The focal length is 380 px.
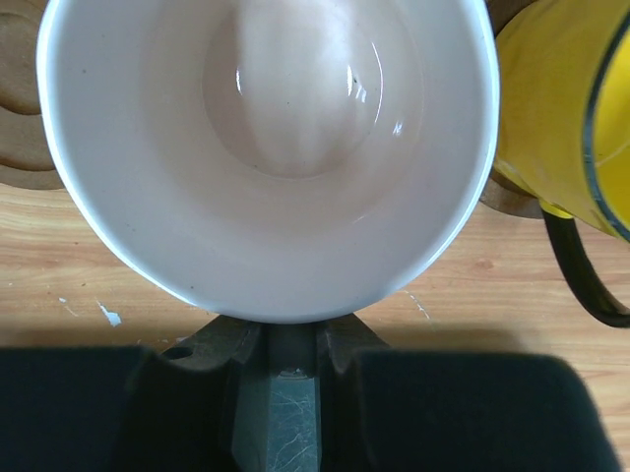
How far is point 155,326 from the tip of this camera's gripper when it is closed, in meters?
0.117

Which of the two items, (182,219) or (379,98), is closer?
(182,219)

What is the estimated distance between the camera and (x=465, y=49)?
0.260 ft

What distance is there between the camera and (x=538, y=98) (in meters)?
0.113

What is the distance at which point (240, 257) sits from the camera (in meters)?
0.105

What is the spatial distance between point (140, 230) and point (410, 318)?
0.170 meters

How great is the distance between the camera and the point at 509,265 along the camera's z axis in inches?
8.25

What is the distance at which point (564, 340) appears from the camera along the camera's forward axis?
227 millimetres

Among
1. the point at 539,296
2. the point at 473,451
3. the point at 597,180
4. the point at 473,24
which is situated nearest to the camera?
the point at 473,451

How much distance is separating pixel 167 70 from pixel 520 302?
21.2cm

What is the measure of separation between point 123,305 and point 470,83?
0.684ft

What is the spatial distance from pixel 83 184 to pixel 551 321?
0.802 feet

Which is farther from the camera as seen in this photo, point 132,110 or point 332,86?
point 332,86

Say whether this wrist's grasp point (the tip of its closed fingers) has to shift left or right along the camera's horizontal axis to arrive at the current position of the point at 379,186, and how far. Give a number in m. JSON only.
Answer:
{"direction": "right", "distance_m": 0.027}

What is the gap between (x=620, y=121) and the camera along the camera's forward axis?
0.553 feet

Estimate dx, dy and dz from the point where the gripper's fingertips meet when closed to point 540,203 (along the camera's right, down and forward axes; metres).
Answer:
(0.110, -0.033, 0.023)

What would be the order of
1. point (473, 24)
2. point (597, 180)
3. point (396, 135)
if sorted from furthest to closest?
point (396, 135) > point (597, 180) > point (473, 24)

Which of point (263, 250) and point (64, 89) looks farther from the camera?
point (263, 250)

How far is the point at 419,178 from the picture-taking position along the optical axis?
10.1 centimetres

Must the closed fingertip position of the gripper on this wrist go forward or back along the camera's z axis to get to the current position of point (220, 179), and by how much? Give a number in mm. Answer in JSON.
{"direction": "back", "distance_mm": 20}

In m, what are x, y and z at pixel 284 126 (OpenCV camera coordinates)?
(-0.010, -0.040, 0.145)

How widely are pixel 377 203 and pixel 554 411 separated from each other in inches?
3.32

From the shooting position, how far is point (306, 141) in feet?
0.477

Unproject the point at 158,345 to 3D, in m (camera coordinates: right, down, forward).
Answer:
(-0.091, 0.067, 0.226)

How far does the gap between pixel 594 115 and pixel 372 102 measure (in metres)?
0.068

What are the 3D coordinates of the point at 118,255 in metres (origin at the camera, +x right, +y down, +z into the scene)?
(-0.043, 0.005, 0.085)

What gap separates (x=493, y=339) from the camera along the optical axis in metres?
0.226
